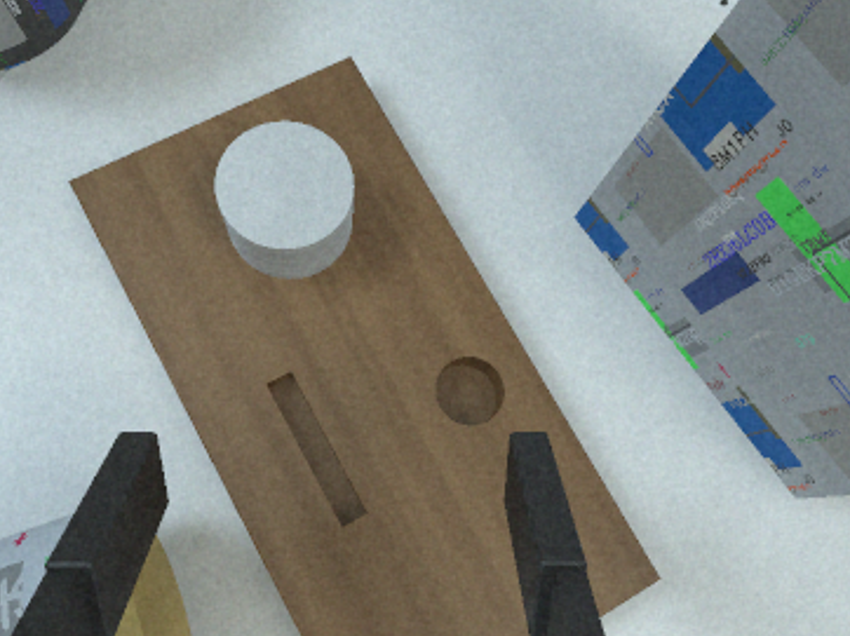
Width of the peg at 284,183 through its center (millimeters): 34
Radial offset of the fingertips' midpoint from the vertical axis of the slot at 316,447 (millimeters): 11
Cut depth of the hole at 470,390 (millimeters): 11
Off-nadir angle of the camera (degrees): 17
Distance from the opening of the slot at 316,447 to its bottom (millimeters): 7
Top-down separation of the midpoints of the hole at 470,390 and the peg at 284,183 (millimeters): 68
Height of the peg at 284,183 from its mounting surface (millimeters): 23
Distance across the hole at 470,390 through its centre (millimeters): 19
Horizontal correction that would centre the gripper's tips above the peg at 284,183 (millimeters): 73
